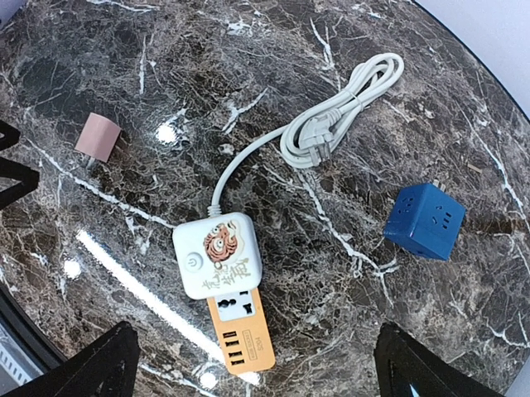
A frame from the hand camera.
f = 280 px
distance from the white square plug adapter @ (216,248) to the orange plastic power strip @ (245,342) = 4.6 inches.
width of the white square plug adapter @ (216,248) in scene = 2.3 inches.
